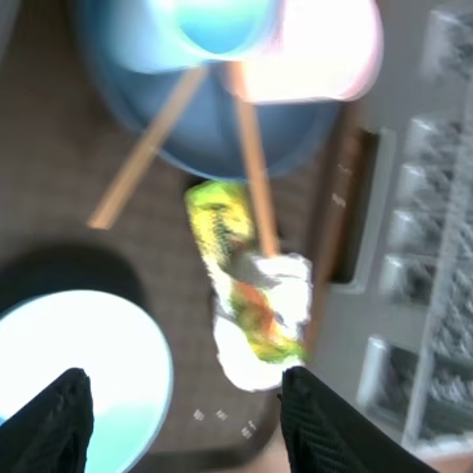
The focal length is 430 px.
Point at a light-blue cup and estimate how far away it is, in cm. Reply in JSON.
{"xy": [171, 34], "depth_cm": 20.1}
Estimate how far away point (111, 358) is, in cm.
28.1
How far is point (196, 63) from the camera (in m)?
0.232
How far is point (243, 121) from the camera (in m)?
0.272
